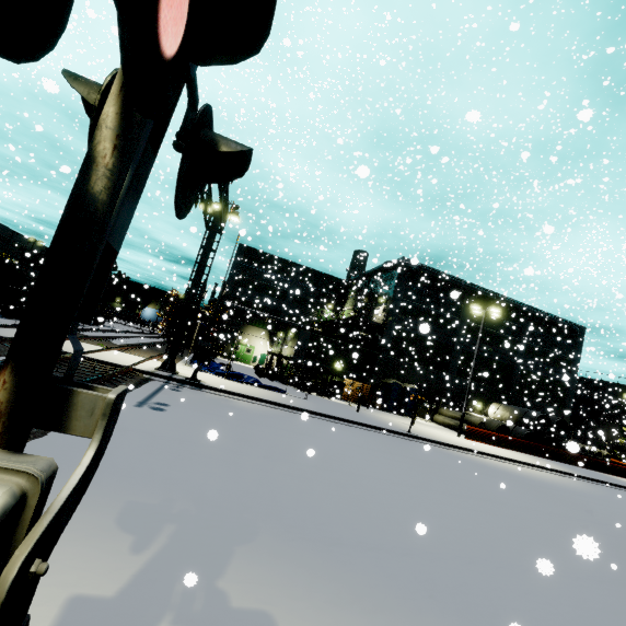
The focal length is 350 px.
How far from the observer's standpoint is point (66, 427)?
164 cm

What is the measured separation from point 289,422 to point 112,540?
10.5m

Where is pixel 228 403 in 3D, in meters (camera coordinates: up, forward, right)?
(-3.92, 15.15, -3.62)

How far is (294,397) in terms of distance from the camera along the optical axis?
2166cm

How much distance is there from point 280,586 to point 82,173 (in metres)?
4.62

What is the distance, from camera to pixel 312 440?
1232 centimetres

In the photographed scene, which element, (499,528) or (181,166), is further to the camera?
(499,528)

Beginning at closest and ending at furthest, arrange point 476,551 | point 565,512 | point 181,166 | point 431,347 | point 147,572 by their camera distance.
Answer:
point 181,166 → point 147,572 → point 476,551 → point 565,512 → point 431,347

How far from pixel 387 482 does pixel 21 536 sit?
9.79 metres

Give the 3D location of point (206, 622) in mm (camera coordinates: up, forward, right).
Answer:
(-2947, 3311, -1009)

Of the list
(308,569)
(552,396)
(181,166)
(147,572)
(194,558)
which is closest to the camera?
(181,166)

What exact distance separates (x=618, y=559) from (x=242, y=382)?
18187 mm

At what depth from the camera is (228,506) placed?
5.74 metres

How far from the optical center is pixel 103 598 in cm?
329

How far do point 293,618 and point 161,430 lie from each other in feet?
20.8

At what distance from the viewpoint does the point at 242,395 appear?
17.1 metres

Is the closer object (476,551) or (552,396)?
(476,551)

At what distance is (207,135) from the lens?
7.46 ft

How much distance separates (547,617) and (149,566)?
5.53m

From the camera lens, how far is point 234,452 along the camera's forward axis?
8.65 metres

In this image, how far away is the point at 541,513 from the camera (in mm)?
10626

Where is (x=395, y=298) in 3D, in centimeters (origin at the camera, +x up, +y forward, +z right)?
(138, 3433, 822)

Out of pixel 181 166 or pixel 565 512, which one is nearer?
pixel 181 166
